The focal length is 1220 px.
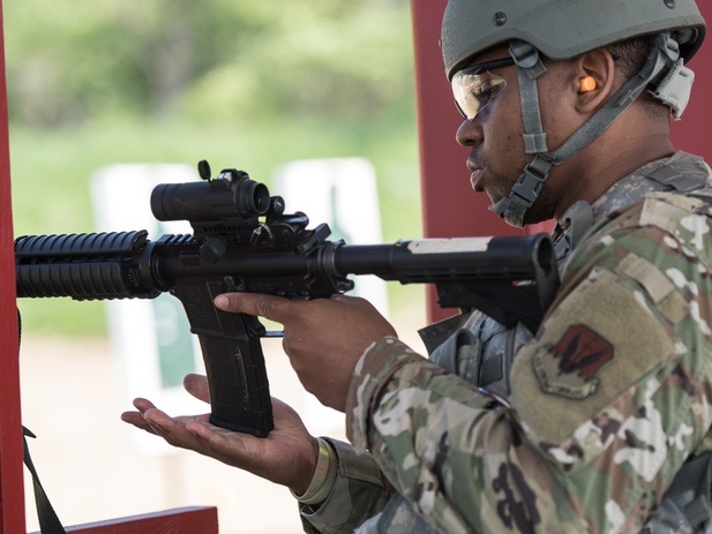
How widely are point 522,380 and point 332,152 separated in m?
15.2

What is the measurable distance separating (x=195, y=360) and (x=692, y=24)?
626 centimetres

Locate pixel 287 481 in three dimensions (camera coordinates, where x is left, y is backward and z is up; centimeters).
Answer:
(12, -220, -39)

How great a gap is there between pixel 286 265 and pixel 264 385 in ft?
0.89

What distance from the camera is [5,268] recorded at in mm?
1828

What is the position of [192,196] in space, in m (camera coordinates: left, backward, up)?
(0.28, -2.11, 0.12)

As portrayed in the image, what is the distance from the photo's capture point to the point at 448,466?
5.24ft

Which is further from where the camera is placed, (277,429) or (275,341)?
(275,341)

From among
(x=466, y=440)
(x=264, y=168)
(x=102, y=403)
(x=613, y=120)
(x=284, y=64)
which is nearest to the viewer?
(x=466, y=440)

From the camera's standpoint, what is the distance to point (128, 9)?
20339mm

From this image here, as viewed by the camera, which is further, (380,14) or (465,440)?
(380,14)

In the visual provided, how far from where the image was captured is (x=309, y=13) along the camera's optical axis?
802 inches

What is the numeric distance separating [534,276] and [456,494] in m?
0.34

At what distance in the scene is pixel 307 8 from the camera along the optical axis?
66.8 ft

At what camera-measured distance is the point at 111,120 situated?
1899 cm

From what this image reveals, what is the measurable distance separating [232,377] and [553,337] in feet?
2.61

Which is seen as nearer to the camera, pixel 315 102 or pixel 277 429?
pixel 277 429

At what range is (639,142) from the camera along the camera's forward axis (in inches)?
76.1

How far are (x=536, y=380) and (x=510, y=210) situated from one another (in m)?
0.51

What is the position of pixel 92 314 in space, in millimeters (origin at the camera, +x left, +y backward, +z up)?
(2961, -13874, -532)

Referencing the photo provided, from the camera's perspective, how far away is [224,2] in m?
20.2

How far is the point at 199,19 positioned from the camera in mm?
20249

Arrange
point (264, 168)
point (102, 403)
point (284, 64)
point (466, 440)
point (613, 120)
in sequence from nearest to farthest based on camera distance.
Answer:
point (466, 440) < point (613, 120) < point (102, 403) < point (264, 168) < point (284, 64)
